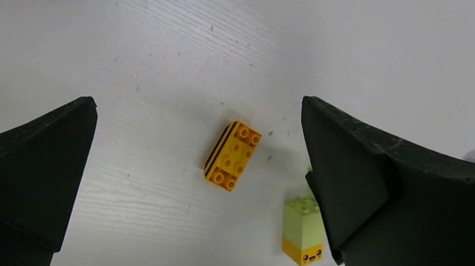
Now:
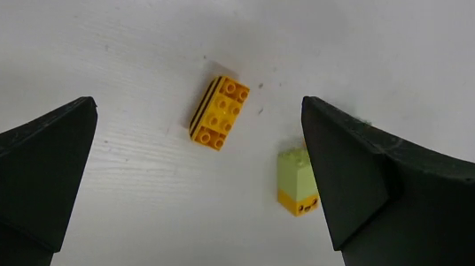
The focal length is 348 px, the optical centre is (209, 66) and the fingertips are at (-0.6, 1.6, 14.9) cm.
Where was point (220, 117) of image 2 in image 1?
[233, 159]
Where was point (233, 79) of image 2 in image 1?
[247, 125]
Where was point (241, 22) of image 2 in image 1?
[256, 74]
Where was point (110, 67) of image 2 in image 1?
[139, 106]
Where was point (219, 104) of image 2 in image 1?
[233, 147]
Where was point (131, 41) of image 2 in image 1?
[159, 84]
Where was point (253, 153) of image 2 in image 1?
[262, 198]
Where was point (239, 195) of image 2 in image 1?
[246, 240]
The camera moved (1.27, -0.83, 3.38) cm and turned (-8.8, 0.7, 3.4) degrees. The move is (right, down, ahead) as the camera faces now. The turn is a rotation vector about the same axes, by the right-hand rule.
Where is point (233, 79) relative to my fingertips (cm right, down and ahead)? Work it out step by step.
In image 1: (247, 125)
Lens distortion: small
Corrected for the turn = (247, 125) rotated by (8.8, -0.7, -3.4) degrees = (244, 69)
Disparity in x = 244 - 233 = 11 px
Pixels from centre = 244 - 209 = 35 px
Depth = (focal length * move right - pixels from centre * move ahead) / disparity = (348 * 1.27 - 35 * 3.38) / 11 = (441.96 - 118.3) / 11 = 323.66 / 11 = 29.4 cm
Right of the camera = (x - centre x) * depth / focal length = (233 - 209) * 29.4 / 348 = 2.0 cm
Down from the camera = (y - centre y) * depth / focal length = (79 - 66) * 29.4 / 348 = 1.1 cm
From the fingertips = (right, down, depth) - fingertips = (2.0, 1.1, 29.4) - (-0.6, 1.6, 14.9) = (2.6, -0.5, 14.5) cm
Between the fingers? no
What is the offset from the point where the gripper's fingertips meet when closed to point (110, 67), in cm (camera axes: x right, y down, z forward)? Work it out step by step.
In image 1: (139, 106)
Lens distortion: small
Corrected for the turn = (139, 106) rotated by (8.8, -0.7, -3.4) degrees = (136, 57)
Disparity in x = 136 - 110 = 26 px
Pixels from centre = 136 - 209 = -73 px
Depth = (focal length * move right - pixels from centre * move ahead) / disparity = (348 * 1.27 - (-73) * 3.38) / 26 = (441.96 - (-246.74)) / 26 = 688.7 / 26 = 26.5 cm
Right of the camera = (x - centre x) * depth / focal length = (110 - 209) * 26.5 / 348 = -7.5 cm
Down from the camera = (y - centre y) * depth / focal length = (67 - 66) * 26.5 / 348 = 0.1 cm
From the fingertips = (right, down, depth) - fingertips = (-7.5, 0.1, 26.5) - (-0.6, 1.6, 14.9) = (-6.9, -1.5, 11.6) cm
Between the fingers? no
